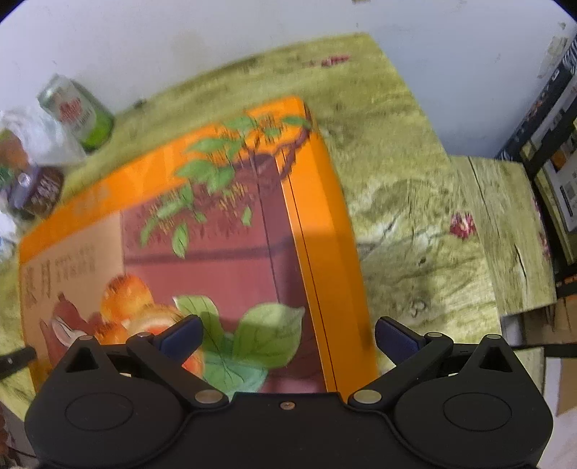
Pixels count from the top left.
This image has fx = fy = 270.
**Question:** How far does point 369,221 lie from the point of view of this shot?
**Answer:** It's 21.8 centimeters away.

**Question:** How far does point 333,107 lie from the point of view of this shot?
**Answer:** It's 26.5 centimeters away.

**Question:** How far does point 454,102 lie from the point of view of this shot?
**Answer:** It's 43.1 centimeters away.

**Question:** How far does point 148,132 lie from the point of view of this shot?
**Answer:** It's 33.3 centimeters away.

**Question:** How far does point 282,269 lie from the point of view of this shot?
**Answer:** It's 15.0 centimeters away.

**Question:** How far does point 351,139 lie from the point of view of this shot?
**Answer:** It's 24.7 centimeters away.

